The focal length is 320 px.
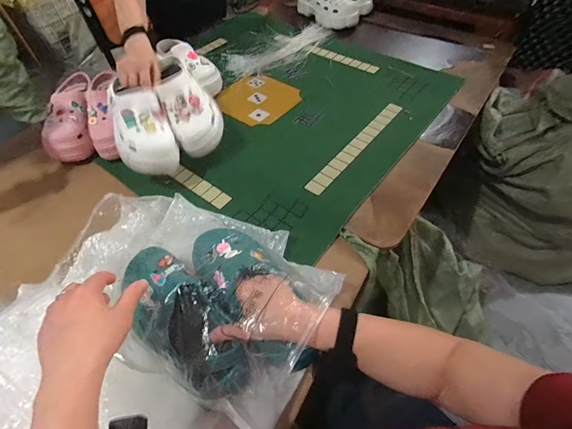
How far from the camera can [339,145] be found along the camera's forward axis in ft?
2.68

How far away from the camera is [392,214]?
66.8cm

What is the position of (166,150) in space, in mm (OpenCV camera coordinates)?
(-245, -132, 664)

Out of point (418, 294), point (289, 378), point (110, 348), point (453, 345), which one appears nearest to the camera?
point (110, 348)

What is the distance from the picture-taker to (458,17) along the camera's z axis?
123.5 cm

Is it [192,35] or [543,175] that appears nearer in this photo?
[543,175]

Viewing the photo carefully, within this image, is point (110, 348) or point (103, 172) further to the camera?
point (103, 172)

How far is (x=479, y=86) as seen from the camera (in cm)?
96.5

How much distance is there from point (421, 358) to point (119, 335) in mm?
332

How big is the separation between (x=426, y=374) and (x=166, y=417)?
0.34m

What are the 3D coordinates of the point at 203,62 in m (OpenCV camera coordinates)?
(-0.234, -0.432, 0.919)

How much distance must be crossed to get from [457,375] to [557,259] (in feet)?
4.10

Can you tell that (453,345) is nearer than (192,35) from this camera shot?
Yes

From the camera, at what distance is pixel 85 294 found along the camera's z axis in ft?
1.07

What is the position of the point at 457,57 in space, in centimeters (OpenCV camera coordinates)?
(59.2, -54.2, 111.7)

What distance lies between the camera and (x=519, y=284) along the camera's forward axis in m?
1.42

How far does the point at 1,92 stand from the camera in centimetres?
193.3

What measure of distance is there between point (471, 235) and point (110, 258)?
4.279ft

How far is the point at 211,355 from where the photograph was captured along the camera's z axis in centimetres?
42.2

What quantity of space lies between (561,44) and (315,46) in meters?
0.94

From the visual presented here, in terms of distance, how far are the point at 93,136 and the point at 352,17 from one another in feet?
3.38

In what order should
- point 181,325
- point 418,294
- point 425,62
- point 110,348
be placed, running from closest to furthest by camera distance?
point 110,348 < point 181,325 < point 418,294 < point 425,62

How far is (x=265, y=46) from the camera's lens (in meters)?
1.10
